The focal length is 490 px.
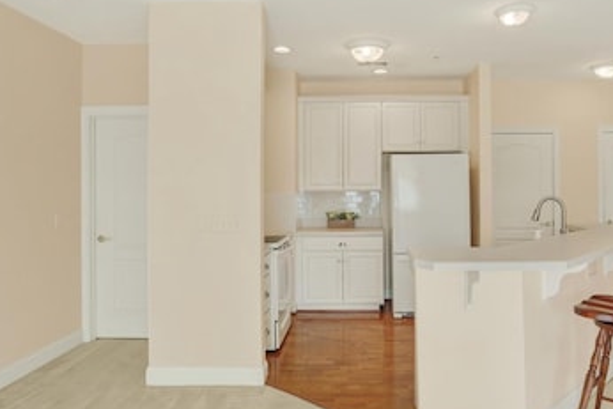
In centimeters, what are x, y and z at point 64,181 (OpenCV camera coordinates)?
(-192, -20, 414)

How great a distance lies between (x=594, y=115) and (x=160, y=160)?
4.76 m

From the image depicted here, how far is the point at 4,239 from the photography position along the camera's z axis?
3.52 meters

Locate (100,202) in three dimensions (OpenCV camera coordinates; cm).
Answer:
(-174, -3, 439)

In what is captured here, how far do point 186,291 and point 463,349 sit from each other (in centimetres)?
188

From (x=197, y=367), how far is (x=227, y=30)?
88.8 inches

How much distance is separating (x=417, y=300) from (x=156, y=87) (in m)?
2.24

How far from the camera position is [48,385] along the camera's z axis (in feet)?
11.5

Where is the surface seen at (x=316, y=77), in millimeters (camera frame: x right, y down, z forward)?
(135, -1427, 5369)

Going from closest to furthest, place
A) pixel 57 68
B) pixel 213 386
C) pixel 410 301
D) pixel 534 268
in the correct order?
pixel 534 268, pixel 213 386, pixel 57 68, pixel 410 301

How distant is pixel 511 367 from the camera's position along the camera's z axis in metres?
2.30

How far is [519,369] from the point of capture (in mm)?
2290

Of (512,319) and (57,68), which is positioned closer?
(512,319)

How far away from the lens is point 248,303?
334 cm

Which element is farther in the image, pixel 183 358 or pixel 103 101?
pixel 103 101

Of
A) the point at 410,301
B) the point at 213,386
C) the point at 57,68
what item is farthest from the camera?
the point at 410,301

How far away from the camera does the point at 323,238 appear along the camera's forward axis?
513 centimetres

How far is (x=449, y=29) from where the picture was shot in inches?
146

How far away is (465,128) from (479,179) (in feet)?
2.23

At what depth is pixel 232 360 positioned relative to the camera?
336cm

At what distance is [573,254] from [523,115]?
3.60 m

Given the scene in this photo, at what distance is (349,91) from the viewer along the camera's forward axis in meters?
5.52

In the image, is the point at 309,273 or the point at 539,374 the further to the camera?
the point at 309,273
